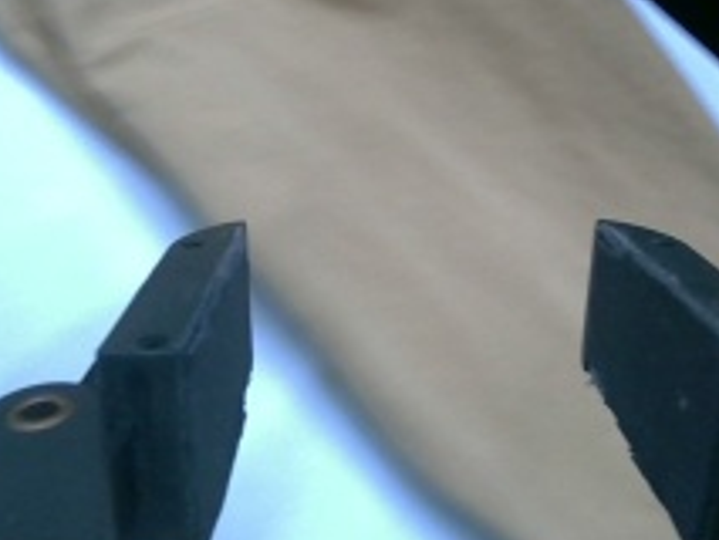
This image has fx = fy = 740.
If I'm looking through this camera, how far away is the cloth at (406, 42)? Use cm. 26.2cm
Next, the distance between point (565, 160) and point (342, 69). Use cm. 9.2cm
how far away is point (275, 18) from the camera in this shot
Use cm. 24.0cm
At what distance from the camera does point (565, 160) appear? Use cm. 27.3cm
Verify: point (288, 426) has smaller depth from the camera than point (356, 28). Answer yes or no. Yes
